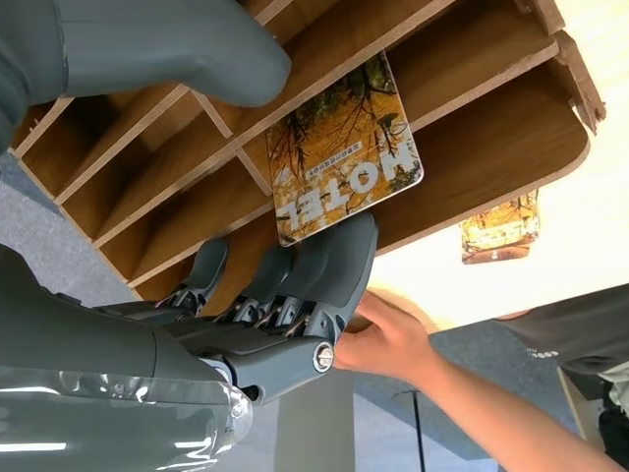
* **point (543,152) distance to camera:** 0.138 m
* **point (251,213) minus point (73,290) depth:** -1.570 m
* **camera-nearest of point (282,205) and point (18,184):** Point (282,205)
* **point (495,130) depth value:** 0.154 m
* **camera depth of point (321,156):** 0.157 m
